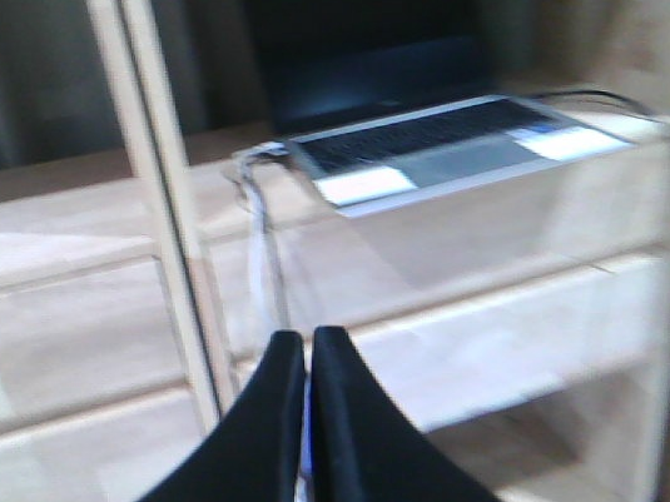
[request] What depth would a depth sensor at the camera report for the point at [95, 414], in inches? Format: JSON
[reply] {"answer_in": 24.6}
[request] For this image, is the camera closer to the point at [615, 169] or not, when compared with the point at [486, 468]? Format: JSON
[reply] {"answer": true}
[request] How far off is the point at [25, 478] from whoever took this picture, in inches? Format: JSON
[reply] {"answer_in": 24.8}
